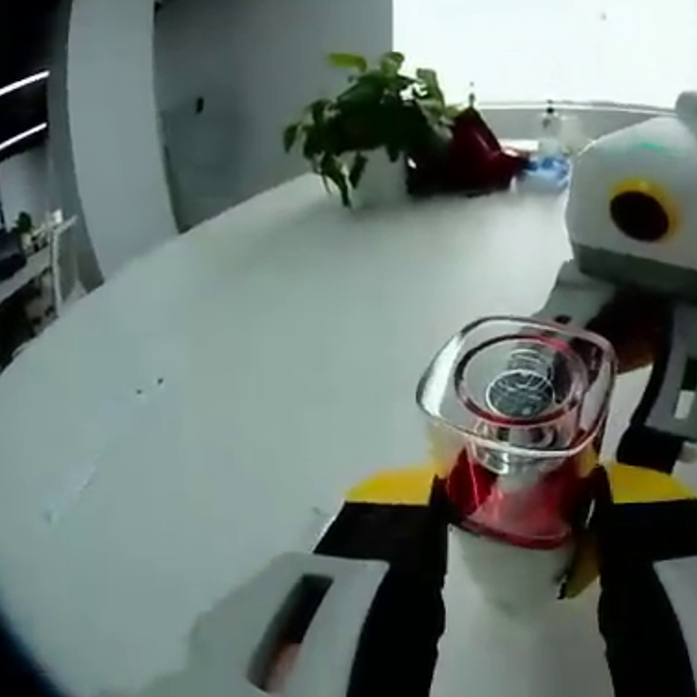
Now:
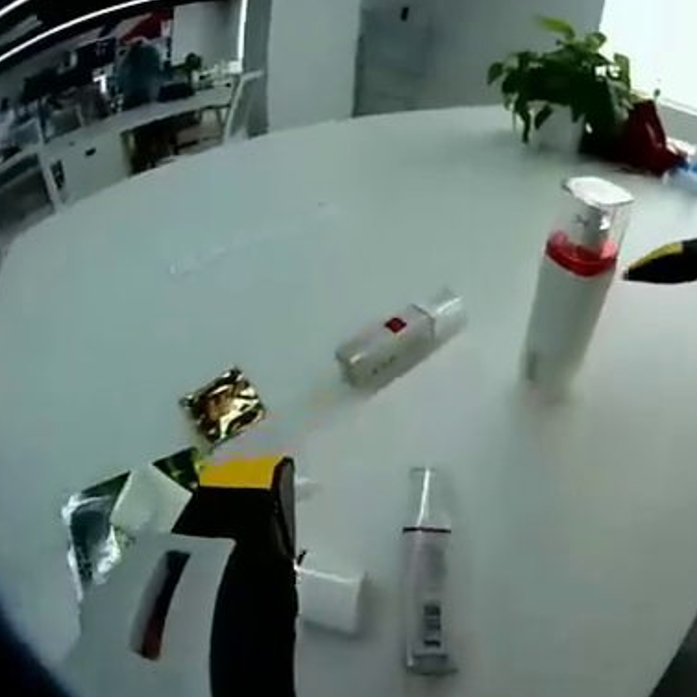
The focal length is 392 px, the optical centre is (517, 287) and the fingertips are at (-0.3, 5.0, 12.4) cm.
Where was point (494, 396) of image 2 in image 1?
[460, 643]
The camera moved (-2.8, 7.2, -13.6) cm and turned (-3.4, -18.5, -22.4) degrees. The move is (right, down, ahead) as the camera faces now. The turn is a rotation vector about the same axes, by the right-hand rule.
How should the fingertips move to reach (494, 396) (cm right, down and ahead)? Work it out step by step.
Match in image 1: (460, 643)
Lens distortion: too large to triangulate
Depth by eye ≈ 29.4 cm
Right of the camera ≈ -1.8 cm
Down from the camera ≈ 8.4 cm
From the fingertips = (right, down, depth) - fingertips = (-1.8, 8.4, 29.4) - (-0.3, 5.0, 12.4) = (-1.5, 3.4, 17.0) cm
Between the fingers? no
